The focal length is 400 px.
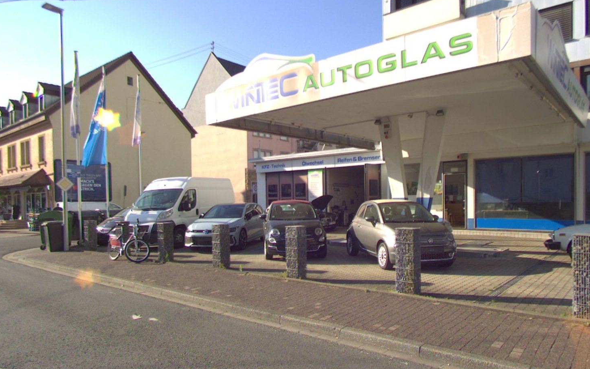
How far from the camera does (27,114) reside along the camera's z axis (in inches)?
1233

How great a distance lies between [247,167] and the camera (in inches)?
1626

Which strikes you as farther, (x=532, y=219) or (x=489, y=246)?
(x=532, y=219)

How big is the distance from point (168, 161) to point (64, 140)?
8.22m

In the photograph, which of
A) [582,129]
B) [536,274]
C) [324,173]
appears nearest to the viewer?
[536,274]

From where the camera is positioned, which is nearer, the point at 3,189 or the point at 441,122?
the point at 441,122

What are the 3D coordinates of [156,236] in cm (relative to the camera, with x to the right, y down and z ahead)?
(-369, 136, 1079)

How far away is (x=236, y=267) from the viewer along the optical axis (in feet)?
31.8

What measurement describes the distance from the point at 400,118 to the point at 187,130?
2687cm

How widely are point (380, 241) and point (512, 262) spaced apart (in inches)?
126

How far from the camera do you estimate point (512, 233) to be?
14.8 metres

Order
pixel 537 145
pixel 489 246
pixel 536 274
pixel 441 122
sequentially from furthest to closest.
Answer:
pixel 537 145 > pixel 489 246 > pixel 441 122 > pixel 536 274

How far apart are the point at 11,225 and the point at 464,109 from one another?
1257 inches

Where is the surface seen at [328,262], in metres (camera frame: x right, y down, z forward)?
(0.83, 1.86, 9.82)

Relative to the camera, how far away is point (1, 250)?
17.0 meters

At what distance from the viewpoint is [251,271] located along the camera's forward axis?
8952mm

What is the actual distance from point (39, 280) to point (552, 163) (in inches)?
648

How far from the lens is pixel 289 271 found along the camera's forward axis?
8.74 meters

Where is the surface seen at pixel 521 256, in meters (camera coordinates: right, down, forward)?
(5.73, 1.77, 10.05)

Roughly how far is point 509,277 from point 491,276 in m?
0.32

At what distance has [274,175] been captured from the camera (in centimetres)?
2472

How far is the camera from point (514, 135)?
584 inches

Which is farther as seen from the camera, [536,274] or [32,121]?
[32,121]
